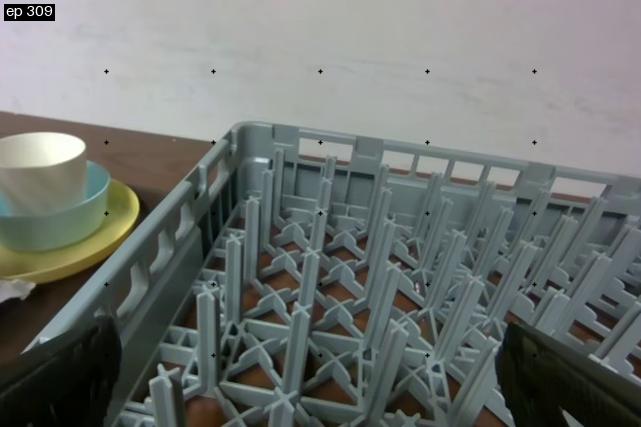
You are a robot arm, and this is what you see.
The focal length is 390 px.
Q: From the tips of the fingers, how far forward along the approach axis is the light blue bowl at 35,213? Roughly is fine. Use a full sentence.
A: The approach depth from the fingertips to the light blue bowl at 35,213 is about 23 centimeters.
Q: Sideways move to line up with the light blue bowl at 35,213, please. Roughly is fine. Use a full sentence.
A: The side-to-side move that centers the gripper on the light blue bowl at 35,213 is 24 centimeters left.
